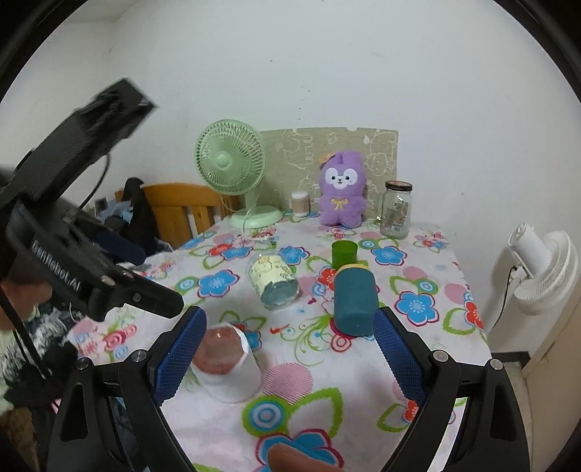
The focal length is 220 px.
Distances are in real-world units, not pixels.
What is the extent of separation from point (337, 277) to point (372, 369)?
15.0 centimetres

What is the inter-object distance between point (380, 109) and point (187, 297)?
2.257ft

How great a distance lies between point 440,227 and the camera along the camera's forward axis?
1.946ft

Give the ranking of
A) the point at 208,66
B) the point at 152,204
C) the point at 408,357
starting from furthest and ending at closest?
the point at 152,204
the point at 208,66
the point at 408,357

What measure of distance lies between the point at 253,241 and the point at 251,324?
0.293m

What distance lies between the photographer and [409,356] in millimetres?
71

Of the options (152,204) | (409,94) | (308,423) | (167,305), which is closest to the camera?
(167,305)

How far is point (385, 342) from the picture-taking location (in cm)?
9.5

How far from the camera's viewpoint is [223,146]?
52.8cm

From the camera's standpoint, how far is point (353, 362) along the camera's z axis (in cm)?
24.4

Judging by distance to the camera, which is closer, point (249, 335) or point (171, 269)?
point (249, 335)

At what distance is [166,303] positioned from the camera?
117 mm

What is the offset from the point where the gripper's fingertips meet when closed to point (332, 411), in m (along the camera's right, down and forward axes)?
(0.046, 0.138, 0.059)

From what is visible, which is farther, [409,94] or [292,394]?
[409,94]

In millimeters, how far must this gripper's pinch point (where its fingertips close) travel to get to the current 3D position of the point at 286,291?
211

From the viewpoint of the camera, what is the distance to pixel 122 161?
39.30 inches

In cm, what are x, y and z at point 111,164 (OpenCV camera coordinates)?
(-116.7, -55.1, 104.8)

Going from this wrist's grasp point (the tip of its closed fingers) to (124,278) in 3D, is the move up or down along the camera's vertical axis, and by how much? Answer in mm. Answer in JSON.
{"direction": "up", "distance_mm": 20}

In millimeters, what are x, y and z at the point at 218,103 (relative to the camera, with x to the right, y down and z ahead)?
(-261, -537, 675)

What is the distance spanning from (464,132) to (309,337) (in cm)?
69.1

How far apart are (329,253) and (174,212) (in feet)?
2.649

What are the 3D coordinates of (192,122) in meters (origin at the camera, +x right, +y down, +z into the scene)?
(-0.393, -0.513, 0.746)

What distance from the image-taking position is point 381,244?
0.517m

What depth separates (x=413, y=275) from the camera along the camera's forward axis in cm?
39.0

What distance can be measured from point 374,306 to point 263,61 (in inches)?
30.74

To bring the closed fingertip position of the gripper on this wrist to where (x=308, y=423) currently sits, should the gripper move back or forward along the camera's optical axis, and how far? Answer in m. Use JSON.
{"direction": "forward", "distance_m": 0.049}
